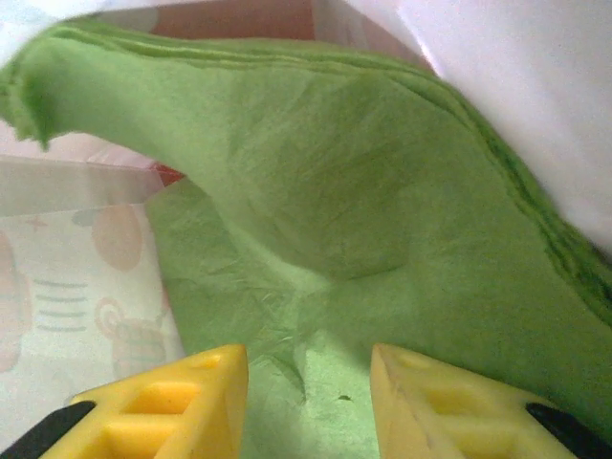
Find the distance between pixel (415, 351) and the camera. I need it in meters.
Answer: Its depth is about 0.087 meters.
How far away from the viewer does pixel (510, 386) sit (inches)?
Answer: Somewhere near 2.7 inches.
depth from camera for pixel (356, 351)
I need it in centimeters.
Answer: 10.6 centimeters, roughly.
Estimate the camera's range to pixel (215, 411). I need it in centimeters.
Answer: Pixel (215, 411) sits about 6.6 centimeters away.
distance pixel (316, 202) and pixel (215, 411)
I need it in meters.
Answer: About 0.049 meters.
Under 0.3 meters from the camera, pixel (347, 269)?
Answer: Yes.
